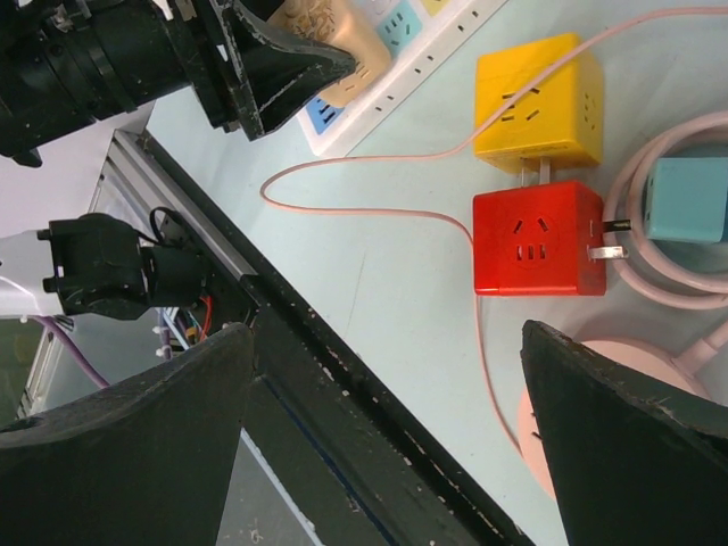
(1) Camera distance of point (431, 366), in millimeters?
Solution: 362
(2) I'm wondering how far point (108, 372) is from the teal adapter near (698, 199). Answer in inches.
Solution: 27.8
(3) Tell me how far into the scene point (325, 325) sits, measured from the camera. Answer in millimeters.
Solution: 444
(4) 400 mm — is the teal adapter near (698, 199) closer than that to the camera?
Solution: Yep.
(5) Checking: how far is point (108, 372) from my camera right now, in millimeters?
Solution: 684
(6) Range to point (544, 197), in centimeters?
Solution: 25.2
